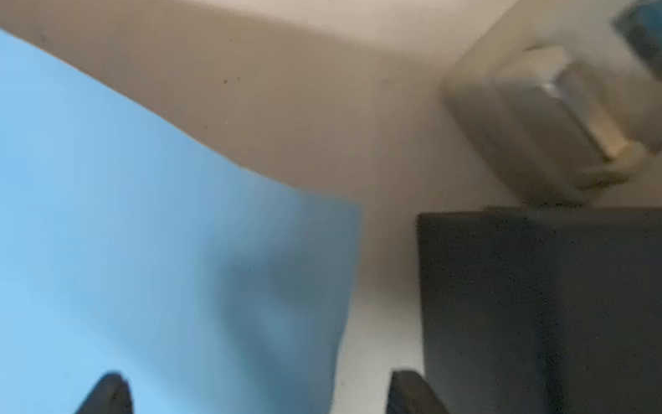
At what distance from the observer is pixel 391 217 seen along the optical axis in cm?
19.2

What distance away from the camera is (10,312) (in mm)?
169

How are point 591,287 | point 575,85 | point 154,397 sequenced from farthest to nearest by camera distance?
1. point 154,397
2. point 575,85
3. point 591,287

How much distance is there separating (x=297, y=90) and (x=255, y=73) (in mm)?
15

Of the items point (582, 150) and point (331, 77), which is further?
point (331, 77)

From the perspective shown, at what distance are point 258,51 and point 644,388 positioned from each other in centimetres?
12.8

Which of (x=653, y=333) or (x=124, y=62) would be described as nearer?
(x=653, y=333)

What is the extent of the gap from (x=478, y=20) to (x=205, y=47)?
0.095 m

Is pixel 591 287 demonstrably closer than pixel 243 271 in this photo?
Yes

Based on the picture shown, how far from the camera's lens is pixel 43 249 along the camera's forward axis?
17.0 centimetres

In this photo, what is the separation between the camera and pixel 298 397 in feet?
0.615

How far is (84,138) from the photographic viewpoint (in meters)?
0.171

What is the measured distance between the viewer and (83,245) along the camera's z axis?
0.172 metres

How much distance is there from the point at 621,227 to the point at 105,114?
0.142 meters

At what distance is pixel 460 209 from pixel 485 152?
0.019 meters

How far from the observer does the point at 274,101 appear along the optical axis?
0.602 feet

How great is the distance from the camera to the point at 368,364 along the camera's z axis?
191 millimetres

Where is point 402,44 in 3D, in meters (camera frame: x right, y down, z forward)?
(0.024, -0.053, 0.191)

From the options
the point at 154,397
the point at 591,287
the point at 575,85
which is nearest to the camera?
the point at 591,287

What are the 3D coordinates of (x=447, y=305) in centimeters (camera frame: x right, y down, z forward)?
(3.1, 2.3, 16.9)

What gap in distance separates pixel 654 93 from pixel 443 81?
0.059 m

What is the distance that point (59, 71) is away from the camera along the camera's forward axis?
0.169 meters

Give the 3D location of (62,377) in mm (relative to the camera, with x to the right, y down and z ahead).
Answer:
(-81, 47, 173)
